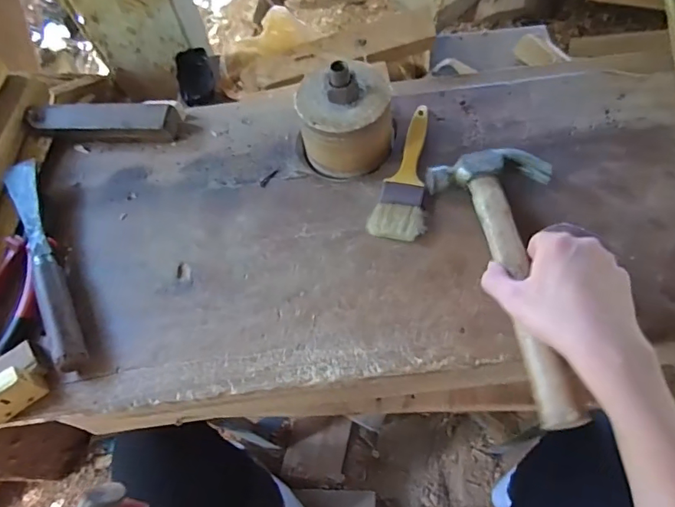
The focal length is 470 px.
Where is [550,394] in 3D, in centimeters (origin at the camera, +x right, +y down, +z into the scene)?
(17.0, 11.3, 36.9)

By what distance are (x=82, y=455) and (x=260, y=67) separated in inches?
42.60

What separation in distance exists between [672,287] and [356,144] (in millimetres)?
333

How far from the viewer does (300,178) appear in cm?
55.4

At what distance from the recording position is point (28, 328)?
487 millimetres

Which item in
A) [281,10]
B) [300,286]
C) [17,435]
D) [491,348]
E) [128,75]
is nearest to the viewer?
[491,348]

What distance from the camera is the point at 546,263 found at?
0.378m

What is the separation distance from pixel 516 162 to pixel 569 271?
16.8 cm

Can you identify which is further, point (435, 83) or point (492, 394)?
point (435, 83)

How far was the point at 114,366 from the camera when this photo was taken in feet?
1.526

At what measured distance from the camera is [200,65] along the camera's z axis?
791 millimetres

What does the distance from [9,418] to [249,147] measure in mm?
379

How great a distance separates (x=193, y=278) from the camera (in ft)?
1.659

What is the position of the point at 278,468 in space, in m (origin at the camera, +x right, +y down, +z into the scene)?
(-0.139, 0.506, 1.082)

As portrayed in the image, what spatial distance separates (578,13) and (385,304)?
1.733m

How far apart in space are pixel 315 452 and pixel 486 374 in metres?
0.704

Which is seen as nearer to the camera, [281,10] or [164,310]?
[164,310]

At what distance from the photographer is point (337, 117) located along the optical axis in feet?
1.601

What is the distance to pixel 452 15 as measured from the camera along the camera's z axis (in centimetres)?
155.3

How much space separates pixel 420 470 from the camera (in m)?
1.068

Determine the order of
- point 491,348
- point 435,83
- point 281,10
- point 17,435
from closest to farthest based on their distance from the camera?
1. point 491,348
2. point 435,83
3. point 281,10
4. point 17,435

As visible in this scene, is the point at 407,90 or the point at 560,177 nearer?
the point at 560,177

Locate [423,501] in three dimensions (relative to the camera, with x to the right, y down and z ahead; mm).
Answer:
(194, 557, 1026)
